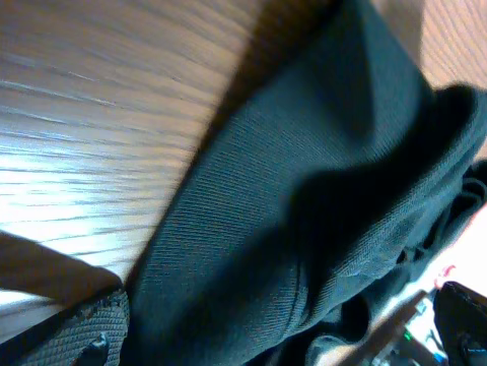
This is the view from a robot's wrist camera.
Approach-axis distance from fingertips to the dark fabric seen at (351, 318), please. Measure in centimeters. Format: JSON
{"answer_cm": 6.9}

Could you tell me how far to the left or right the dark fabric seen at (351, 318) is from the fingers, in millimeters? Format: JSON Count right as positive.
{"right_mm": 43}

